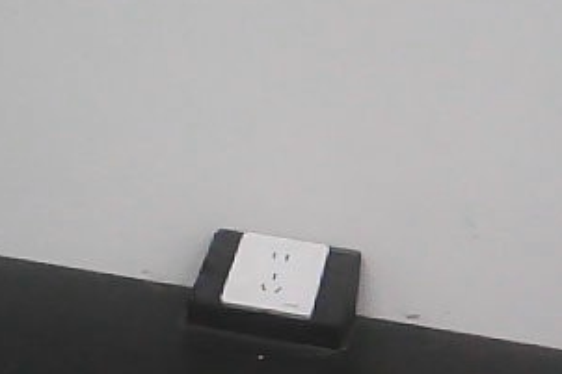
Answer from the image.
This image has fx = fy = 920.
[INFO] the white wall socket width, estimated: 83 millimeters
[INFO] the white wall socket range from camera: 846 millimeters
